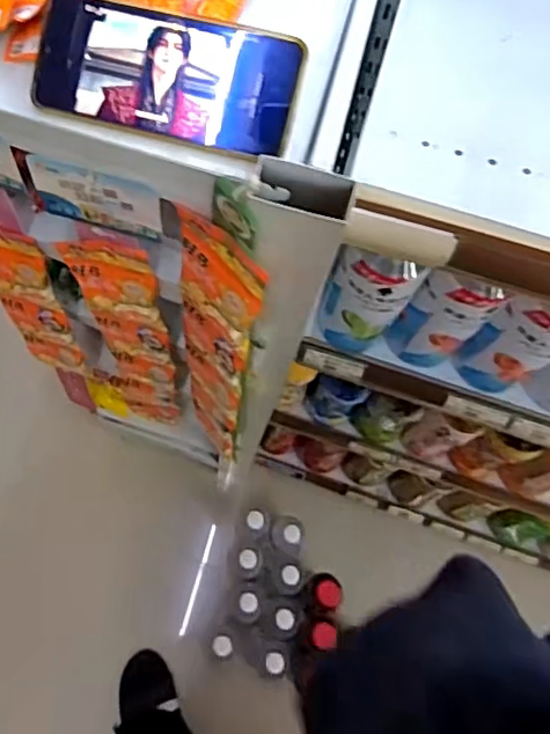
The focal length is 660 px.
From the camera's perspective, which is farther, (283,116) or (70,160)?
(70,160)

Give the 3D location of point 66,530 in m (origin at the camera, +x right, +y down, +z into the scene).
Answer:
(-0.450, 0.332, 1.469)

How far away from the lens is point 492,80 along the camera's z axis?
47.6 centimetres

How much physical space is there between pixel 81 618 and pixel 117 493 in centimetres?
24.5

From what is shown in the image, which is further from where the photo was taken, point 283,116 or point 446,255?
point 446,255

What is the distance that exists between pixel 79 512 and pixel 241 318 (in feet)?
3.61

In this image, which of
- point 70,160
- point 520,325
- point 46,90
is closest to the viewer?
point 46,90

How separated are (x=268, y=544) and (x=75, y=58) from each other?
44.10 inches

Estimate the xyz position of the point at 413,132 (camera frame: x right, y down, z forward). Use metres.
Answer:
(0.096, -0.165, 0.455)

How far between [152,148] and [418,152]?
0.605ft

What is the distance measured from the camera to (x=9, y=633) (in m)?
1.43

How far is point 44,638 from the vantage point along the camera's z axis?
143.9 cm

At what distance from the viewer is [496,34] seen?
1.601ft

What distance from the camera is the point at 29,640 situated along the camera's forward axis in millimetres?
1433

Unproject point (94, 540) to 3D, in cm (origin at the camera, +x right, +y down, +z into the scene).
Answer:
(-39.2, 35.1, 148.3)

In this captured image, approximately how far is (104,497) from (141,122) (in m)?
1.22

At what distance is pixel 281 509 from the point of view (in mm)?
1436

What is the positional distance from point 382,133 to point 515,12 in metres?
0.17

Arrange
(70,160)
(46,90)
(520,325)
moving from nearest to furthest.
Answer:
(46,90) < (70,160) < (520,325)

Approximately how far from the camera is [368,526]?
4.659 ft

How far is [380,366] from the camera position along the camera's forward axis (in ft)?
2.30

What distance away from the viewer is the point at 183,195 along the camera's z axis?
0.43 m

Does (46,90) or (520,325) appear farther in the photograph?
(520,325)
